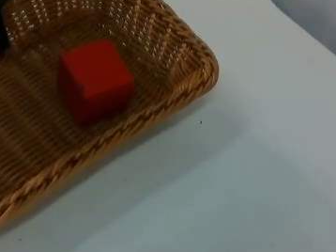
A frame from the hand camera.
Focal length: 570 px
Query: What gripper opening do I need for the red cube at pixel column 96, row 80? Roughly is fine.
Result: Best guess: 6cm.
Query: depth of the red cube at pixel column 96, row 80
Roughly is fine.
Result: Its depth is about 48cm.
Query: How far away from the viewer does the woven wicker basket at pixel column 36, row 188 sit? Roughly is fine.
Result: Close to 44cm.
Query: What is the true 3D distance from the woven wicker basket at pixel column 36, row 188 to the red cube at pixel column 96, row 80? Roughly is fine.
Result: It comes to 11cm.
